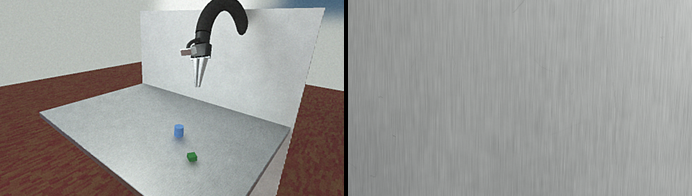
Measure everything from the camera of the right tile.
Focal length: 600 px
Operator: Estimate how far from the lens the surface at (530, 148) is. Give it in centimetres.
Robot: roughly 38.3 centimetres
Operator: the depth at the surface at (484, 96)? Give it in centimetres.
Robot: roughly 38.6 centimetres
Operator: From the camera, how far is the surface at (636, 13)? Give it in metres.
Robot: roughly 0.359 metres
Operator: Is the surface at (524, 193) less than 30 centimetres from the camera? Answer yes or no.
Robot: no
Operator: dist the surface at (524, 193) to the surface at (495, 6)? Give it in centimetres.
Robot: roughly 12.1 centimetres
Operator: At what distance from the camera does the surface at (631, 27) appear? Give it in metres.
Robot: roughly 0.360 metres
